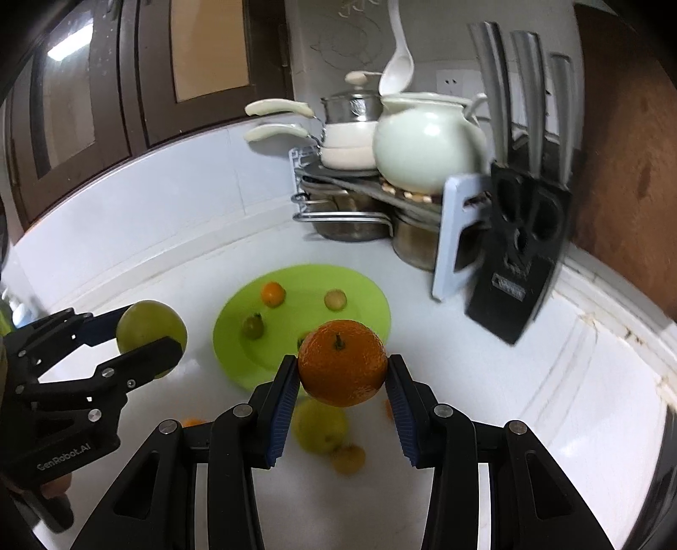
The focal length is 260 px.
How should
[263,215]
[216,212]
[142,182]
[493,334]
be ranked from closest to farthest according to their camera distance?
1. [493,334]
2. [142,182]
3. [216,212]
4. [263,215]

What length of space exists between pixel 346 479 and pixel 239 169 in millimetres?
555

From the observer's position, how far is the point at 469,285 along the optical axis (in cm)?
36.1

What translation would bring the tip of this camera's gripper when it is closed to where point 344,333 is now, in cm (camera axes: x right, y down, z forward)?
(-0.1, -1.9, -2.1)

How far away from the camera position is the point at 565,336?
259 millimetres

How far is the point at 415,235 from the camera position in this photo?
36.8 cm

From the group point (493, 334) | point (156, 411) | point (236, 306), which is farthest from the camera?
point (236, 306)

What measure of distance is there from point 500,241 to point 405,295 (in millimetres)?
154

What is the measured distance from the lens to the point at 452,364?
0.857 ft

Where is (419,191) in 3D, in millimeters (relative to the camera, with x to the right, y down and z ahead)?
(94, -123, 298)

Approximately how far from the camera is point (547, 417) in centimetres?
18.5

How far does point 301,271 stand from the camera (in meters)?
0.391

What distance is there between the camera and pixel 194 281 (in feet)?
1.409

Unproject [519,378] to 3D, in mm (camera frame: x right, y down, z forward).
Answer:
(196, 98, 230)

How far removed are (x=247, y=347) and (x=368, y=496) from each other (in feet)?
0.691

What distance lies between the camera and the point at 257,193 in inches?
20.81

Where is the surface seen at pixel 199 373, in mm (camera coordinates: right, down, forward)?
(-174, 101, 272)

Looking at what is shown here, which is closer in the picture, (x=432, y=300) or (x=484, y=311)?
(x=484, y=311)

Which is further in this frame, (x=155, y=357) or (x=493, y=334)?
(x=493, y=334)

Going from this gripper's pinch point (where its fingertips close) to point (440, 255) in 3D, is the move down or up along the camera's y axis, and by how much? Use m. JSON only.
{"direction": "up", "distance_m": 0.077}

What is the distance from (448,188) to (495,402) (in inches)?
8.78

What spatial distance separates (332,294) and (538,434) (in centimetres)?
29.1

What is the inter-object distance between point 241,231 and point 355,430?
0.474m

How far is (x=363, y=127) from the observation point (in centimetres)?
36.4

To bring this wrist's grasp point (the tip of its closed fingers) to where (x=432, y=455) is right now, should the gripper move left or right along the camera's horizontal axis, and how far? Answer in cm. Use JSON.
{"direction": "right", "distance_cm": 2.5}

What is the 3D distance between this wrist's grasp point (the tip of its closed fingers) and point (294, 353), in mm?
170

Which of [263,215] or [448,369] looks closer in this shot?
[448,369]
